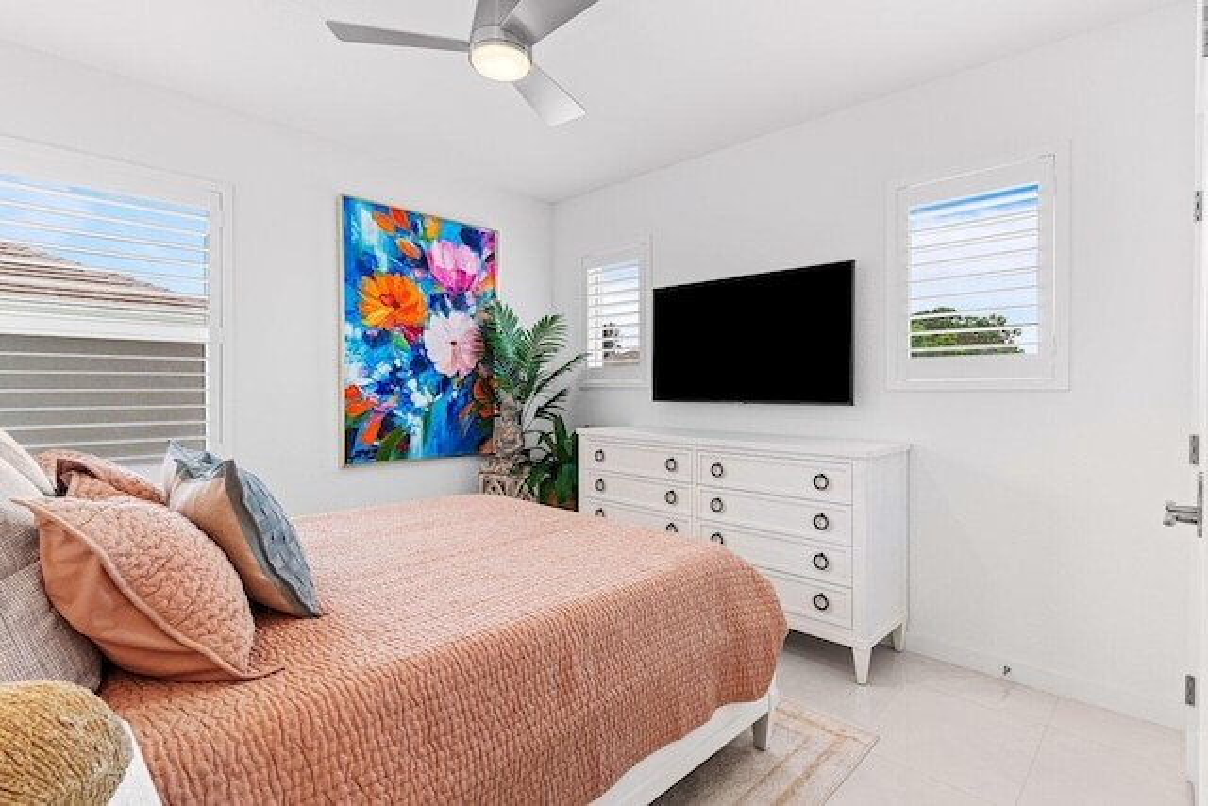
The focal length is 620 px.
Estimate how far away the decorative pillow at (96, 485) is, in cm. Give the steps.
Endpoints: (65, 489), (130, 495)
Actual size: about 13.4 cm
Size in pixels = sqrt((130 - 65)^2 + (495 - 489)^2) = 65 px
Depth = focal length * actual size / size in pixels = 620 * 13.4 / 65 = 127.8 cm
